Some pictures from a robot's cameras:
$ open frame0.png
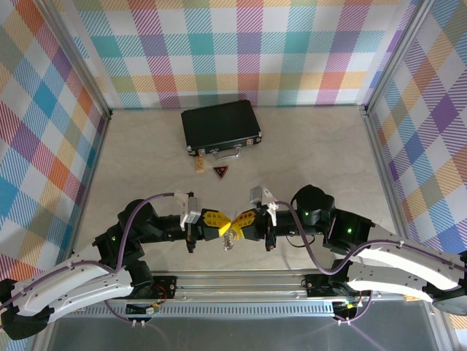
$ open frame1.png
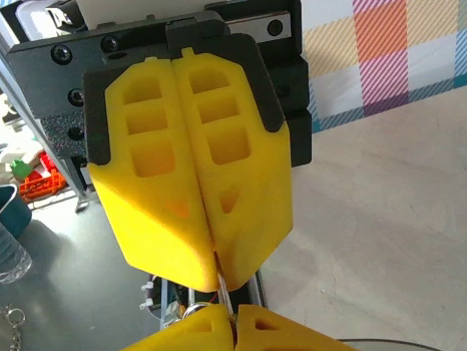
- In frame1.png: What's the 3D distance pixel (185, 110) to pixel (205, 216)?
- Pixel (185, 110) and pixel (205, 216) sit about 3.0 centimetres from each other.
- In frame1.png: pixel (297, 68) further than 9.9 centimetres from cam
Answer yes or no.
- yes
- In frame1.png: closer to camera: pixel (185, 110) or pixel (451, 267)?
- Depth-wise, of pixel (185, 110) and pixel (451, 267), the nearer is pixel (185, 110).
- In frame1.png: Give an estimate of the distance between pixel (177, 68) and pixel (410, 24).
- The actual distance between pixel (177, 68) and pixel (410, 24) is close to 68.0 centimetres.
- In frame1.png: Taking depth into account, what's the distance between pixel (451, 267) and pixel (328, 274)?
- The distance of pixel (451, 267) from pixel (328, 274) is about 13.4 centimetres.
